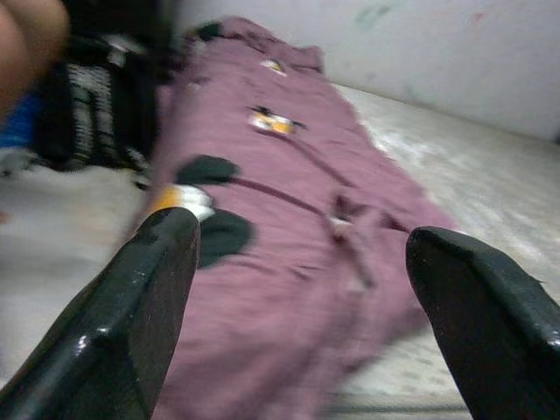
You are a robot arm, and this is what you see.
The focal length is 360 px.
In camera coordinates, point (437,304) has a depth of three inches.
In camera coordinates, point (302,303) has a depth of eleven inches.
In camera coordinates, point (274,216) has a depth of seventeen inches.
